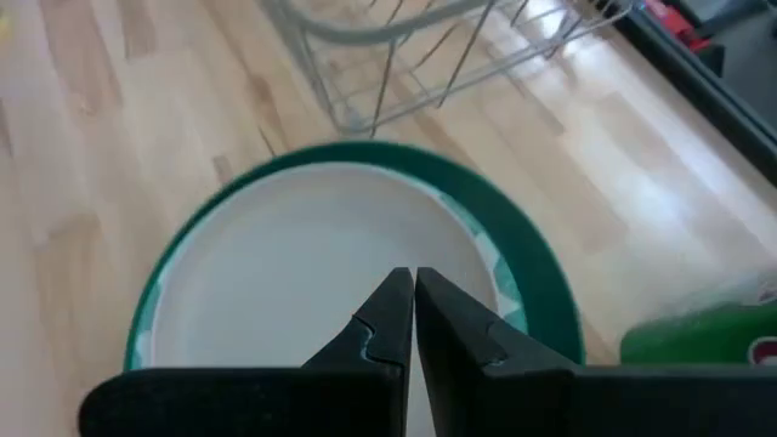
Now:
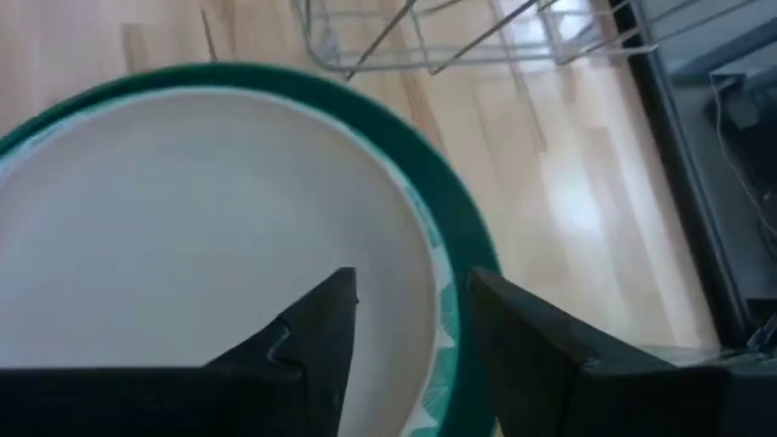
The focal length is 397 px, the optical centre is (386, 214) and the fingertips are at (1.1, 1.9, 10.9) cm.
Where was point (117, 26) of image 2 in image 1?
[209, 160]
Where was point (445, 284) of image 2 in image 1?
[495, 261]
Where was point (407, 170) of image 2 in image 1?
[437, 184]
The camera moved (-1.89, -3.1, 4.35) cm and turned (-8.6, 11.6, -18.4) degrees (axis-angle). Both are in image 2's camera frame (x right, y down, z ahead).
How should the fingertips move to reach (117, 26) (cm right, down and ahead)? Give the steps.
Same point in image 1: (209, 160)
Lens distortion: small, but the parallax is too slight for a reliable depth
Depth: about 21.8 cm
Right of the camera: about -15.0 cm
Down from the camera: about -10.5 cm
Offset = (right, down, depth) - fingertips = (-15.0, -10.5, 21.8) - (1.1, 1.9, 10.9) = (-16.1, -12.4, 10.9) cm
Between the fingers? no
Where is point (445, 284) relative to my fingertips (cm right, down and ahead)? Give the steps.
Same point in image 1: (495, 261)
Lens distortion: small
Without the rotation = (495, 261) rotated by (8.6, -11.6, 18.4) degrees = (402, 220)
Disparity in y = 220 - 284 = -64 px
Pixels from centre = 220 - 214 = 6 px
Depth = (focal length * move down - pixels from centre * move ahead) / disparity = (397 * (-3.1) - 6 * 4.35) / (-64) = (-1230.7 - 26.1) / (-64) = -1256.8 / (-64) = 19.6 cm
Right of the camera = (x - centre x) * depth / focal length = (445 - 386) * 19.6 / 397 = 2.9 cm
Down from the camera = (y - centre y) * depth / focal length = (284 - 214) * 19.6 / 397 = 3.5 cm
Offset = (right, down, depth) - fingertips = (2.9, 3.5, 19.6) - (1.1, 1.9, 10.9) = (1.8, 1.6, 8.7) cm
Between the fingers? no
